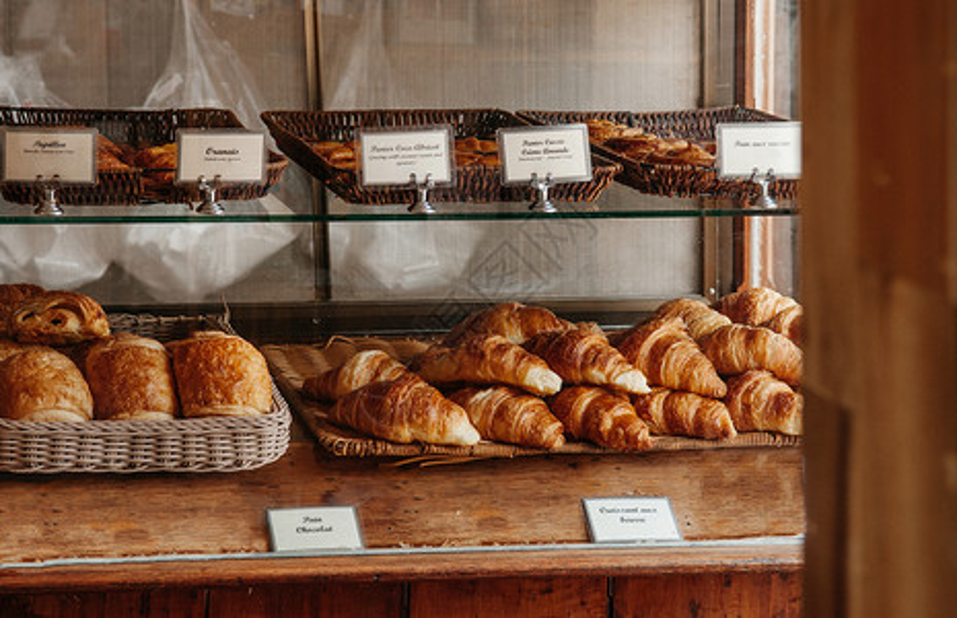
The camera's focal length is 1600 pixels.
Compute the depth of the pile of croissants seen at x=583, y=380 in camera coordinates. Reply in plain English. About 1.65 m.
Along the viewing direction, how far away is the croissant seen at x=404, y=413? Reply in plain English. Approximately 1.58 m.
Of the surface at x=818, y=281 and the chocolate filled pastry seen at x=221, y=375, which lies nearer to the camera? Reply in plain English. Going with the surface at x=818, y=281.
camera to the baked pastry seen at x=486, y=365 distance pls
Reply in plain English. About 1.64 m.
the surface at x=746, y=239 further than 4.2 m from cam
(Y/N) N
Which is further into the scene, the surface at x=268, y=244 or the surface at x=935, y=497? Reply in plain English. The surface at x=268, y=244 is further.
